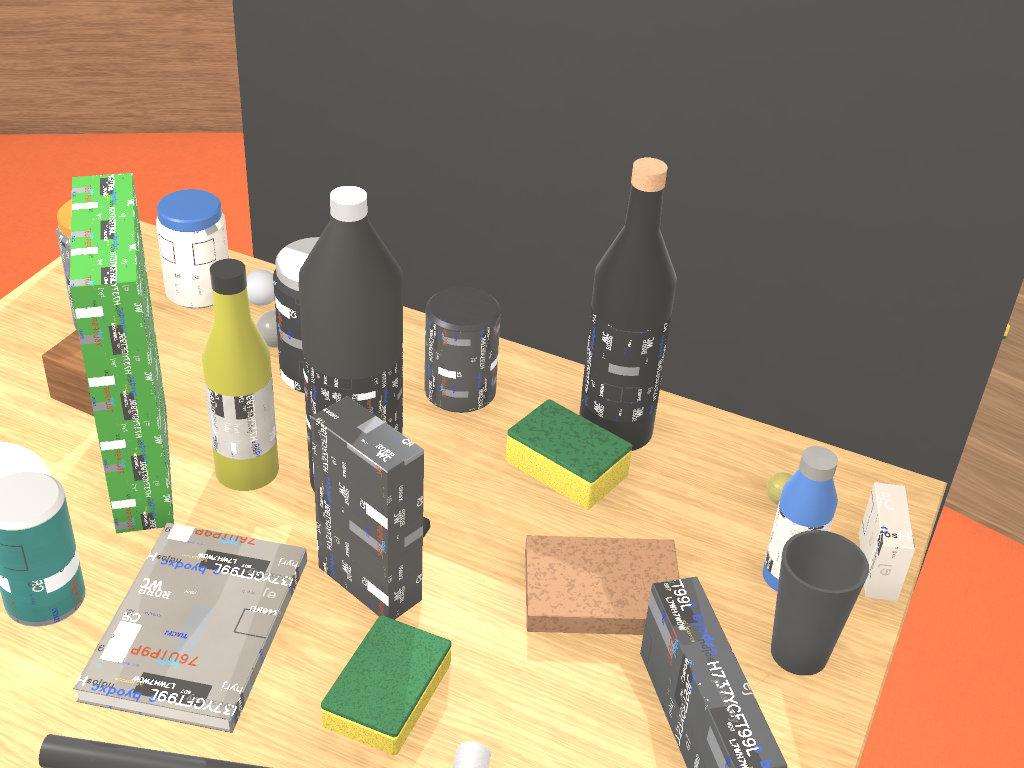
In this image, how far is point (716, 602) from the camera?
3.879 feet

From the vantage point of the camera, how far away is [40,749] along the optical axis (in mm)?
1001

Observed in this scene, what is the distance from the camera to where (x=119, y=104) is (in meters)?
3.596

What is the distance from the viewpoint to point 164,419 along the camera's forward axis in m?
1.269

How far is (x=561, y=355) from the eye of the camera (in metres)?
1.818

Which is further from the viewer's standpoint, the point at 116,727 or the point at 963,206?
the point at 963,206

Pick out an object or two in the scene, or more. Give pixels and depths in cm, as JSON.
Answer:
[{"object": "can", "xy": [37, 551], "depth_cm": 106.6}, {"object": "box", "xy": [120, 349], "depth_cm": 108.6}]

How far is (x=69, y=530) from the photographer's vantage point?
3.581 ft

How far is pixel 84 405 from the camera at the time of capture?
132.7 cm

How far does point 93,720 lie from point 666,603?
459mm

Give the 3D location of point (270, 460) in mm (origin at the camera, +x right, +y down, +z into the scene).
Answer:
(-226, 72, 1256)

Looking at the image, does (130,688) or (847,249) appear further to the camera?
(847,249)

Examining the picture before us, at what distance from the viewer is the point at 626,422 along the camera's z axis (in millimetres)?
1306

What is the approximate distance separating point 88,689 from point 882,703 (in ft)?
5.198

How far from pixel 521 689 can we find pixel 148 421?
1.265ft

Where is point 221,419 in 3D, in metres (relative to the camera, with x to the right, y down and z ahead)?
(-0.261, 0.032, 1.208)

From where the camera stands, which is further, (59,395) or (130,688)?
(59,395)

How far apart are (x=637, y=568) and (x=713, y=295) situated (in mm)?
567
